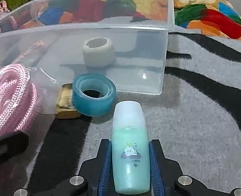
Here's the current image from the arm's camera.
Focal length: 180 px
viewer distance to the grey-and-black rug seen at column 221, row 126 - 138 mm.
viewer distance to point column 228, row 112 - 146 mm.
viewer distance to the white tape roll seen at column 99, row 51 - 156 mm.
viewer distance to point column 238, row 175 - 105 mm.
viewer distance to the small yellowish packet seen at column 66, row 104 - 164 mm.
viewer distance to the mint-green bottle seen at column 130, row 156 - 110 mm.
